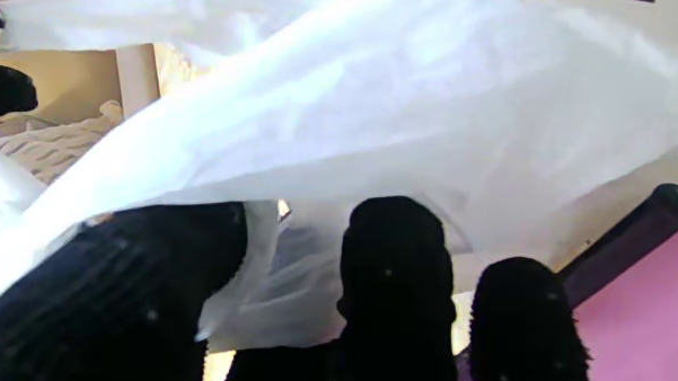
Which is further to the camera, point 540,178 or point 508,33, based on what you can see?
point 540,178

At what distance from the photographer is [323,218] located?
4.79 inches

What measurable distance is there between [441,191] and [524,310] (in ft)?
0.096

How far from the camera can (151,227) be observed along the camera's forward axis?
86 mm

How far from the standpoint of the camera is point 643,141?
0.152 metres

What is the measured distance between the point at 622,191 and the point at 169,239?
4.53 inches

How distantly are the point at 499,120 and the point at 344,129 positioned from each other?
0.033 m

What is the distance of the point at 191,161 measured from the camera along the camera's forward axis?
0.316 ft

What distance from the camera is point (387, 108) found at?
11.2 centimetres

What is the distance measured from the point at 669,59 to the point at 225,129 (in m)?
0.097

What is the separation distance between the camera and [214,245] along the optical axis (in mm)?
93

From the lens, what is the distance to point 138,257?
78mm

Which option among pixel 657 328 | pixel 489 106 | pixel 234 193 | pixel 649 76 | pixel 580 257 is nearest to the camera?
pixel 234 193

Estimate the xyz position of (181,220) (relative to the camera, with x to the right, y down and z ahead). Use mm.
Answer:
(-24, 4, 91)

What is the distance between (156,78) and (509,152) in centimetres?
72.3

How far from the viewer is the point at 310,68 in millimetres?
105

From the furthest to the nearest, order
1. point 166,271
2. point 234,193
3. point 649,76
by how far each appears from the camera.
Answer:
point 649,76 → point 234,193 → point 166,271

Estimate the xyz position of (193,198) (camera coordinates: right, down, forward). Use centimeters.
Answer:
(-2.3, 0.1, 9.7)

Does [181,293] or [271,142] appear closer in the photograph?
[181,293]

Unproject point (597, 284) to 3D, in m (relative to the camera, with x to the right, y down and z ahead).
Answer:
(0.063, 0.024, 0.175)

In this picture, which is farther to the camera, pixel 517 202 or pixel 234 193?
pixel 517 202

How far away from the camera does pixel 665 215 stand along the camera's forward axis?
0.503ft

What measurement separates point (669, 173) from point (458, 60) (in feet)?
0.253
